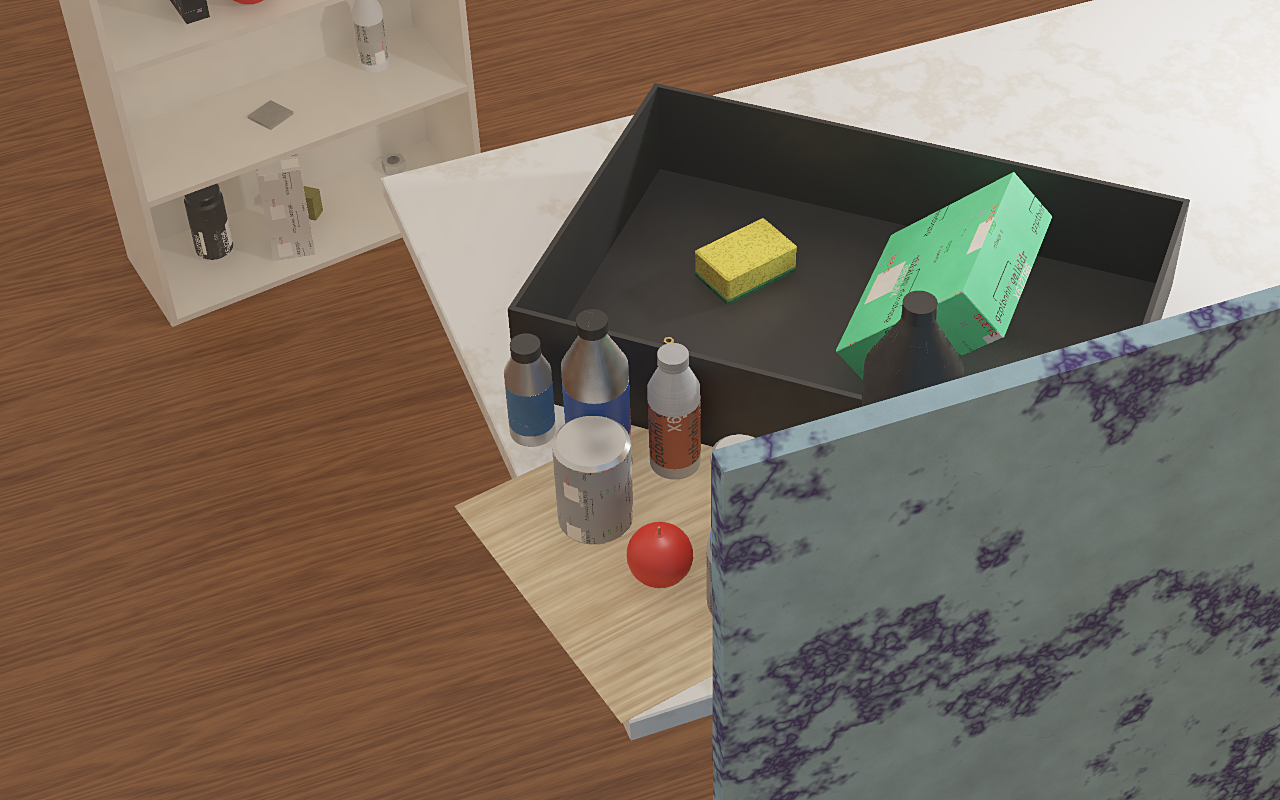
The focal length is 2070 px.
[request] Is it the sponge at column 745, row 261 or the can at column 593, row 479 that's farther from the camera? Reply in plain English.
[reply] The farther one is the sponge.
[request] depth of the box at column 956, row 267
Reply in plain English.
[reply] Maybe 2.04 m.
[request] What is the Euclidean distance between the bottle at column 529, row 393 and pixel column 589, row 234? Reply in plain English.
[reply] Around 0.26 m.
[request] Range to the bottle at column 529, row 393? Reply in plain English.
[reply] That's 2.04 m.
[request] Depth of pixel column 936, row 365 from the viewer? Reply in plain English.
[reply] It's about 1.79 m away.
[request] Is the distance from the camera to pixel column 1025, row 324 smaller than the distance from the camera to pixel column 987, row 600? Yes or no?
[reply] No.
